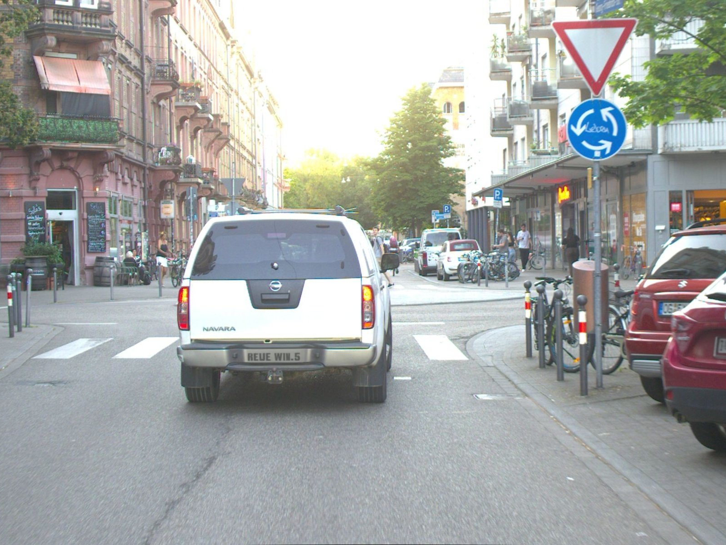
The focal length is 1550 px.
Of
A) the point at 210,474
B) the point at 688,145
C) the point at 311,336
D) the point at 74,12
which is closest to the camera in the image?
the point at 210,474

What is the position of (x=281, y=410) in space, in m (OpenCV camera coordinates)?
(-0.73, 1.21, 13.75)

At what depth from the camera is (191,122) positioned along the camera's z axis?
73.3 meters

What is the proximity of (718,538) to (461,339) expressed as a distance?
47.4ft

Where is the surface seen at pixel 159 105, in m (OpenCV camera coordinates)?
(-7.98, -6.50, 61.07)

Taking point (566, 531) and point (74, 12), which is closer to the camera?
point (566, 531)

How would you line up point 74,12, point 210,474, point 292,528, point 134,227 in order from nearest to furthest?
1. point 292,528
2. point 210,474
3. point 74,12
4. point 134,227

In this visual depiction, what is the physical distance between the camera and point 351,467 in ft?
33.9

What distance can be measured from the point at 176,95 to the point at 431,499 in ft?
187

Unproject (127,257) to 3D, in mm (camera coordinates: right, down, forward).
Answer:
(-7547, -485, 49915)

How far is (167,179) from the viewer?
62717mm

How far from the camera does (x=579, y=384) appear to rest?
50.9 feet

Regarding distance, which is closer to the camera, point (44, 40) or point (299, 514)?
point (299, 514)

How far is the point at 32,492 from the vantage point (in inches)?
366

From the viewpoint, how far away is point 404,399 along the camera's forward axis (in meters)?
14.7

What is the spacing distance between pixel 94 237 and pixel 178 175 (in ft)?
43.6

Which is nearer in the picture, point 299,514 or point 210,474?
point 299,514

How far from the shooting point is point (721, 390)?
9849 mm

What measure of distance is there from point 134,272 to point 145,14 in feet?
35.9

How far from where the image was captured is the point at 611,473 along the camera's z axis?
10193 mm

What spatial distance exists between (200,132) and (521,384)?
6389 centimetres

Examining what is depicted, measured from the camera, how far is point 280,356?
43.5 feet

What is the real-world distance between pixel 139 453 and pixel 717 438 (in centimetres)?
404
